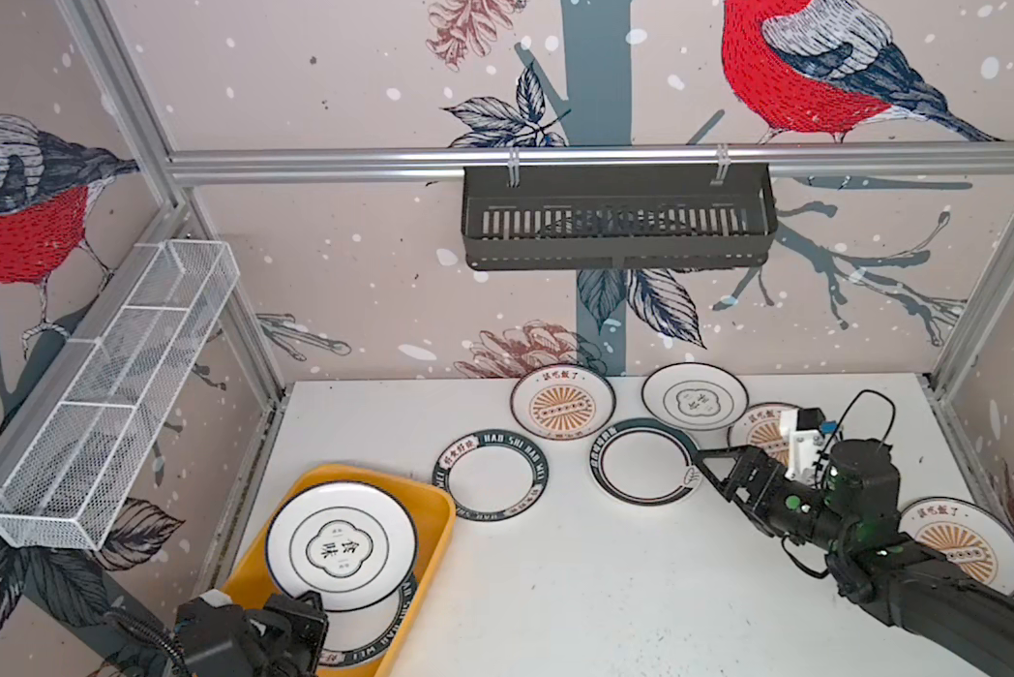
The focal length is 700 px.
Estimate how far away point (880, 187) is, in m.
0.996
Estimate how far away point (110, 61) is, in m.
0.824
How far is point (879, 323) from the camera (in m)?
1.185
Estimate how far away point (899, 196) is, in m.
1.015
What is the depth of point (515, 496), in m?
1.068
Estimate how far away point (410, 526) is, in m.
0.906
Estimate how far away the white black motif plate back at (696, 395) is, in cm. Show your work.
Edge pixels: (638, 395), (753, 395)
Physical span: about 19.4 cm
Span in the image = 753 - 638 = 115 px
Depth = focal length * physical span / span in the image = 700 * 19.4 / 115 = 118.1 cm
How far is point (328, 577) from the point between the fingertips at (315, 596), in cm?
2.9
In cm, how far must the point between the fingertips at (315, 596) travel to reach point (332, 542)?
7.1
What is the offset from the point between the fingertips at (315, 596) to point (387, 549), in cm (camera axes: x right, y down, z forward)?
7.0, -4.6, 5.8
